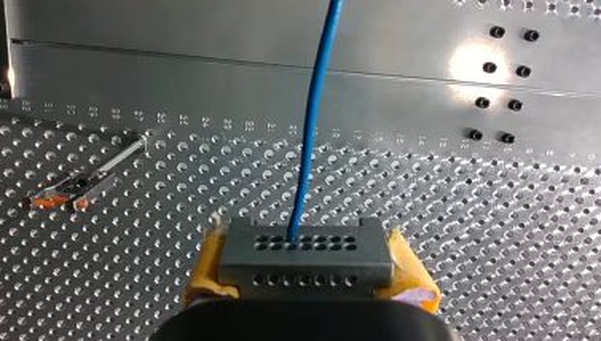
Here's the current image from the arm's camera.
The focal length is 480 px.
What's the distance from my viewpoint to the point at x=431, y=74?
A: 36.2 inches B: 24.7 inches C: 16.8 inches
C
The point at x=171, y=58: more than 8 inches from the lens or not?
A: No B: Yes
B
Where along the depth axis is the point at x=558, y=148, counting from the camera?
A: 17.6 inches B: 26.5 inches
A
